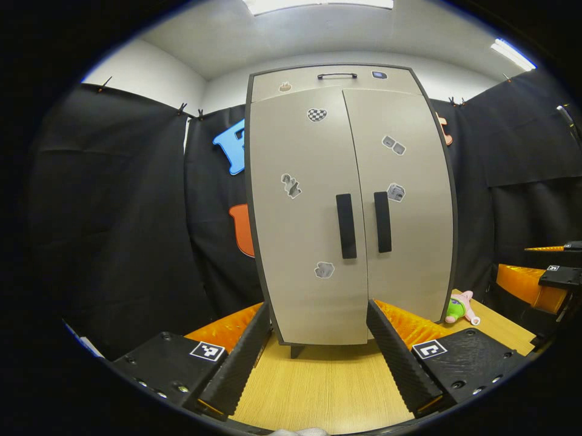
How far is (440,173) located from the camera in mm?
351

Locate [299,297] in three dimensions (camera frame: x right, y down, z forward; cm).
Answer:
(1.5, 21.0, 42.1)

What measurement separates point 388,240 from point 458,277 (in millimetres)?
976

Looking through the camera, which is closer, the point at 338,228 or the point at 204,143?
the point at 338,228

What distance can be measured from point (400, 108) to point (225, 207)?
876 millimetres

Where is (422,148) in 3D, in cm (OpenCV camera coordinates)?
(30.1, -19.2, 35.3)

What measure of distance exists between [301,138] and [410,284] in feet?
1.543

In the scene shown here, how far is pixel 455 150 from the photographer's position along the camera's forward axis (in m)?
0.740

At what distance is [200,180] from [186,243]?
366mm

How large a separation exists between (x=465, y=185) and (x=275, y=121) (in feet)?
3.526

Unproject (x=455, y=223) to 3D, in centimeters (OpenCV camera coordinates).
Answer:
(40.2, 1.5, 35.2)

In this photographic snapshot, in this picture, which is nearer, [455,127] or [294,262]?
[294,262]

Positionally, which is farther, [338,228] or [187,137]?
[187,137]

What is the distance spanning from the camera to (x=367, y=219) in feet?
1.260

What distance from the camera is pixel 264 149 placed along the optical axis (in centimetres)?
41.2

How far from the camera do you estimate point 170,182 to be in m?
0.787

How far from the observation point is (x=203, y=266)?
0.944 metres

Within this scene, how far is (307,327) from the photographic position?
0.421m

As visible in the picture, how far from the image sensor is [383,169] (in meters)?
0.370

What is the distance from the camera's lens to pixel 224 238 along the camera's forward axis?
3.109ft

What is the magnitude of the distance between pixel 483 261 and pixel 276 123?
4.703 feet
